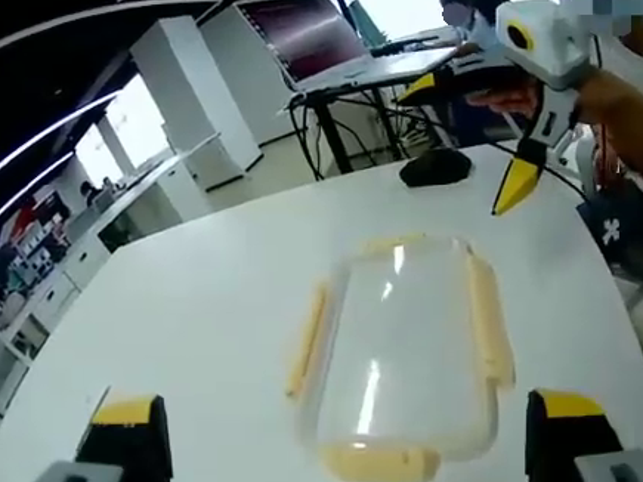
**Question:** I'd like to know how much farther the point at (206, 370) is than the point at (382, 399) from where the camera is.
**Answer:** 9.9cm

**Question:** I'd like to know how much farther the point at (148, 182) is than the point at (522, 65) from where the camera is.
**Answer:** 228.9cm

**Question:** I'd like to know how much farther the point at (337, 12) is than the point at (416, 170) from where the camera is.
**Answer:** 26.6cm

**Question:** Let me check the distance from the point at (148, 182) to the point at (228, 93).
**Answer:** 203.8cm

**Question:** distance from camera to the point at (228, 93)?
**Answer:** 385.3cm

**Question:** How far off is the point at (382, 399) from the point at (206, 370)?
**Answer:** 19.1cm

**Question:** How far is the point at (337, 12) located from the point at (416, 170)?
**Answer:** 58.8cm

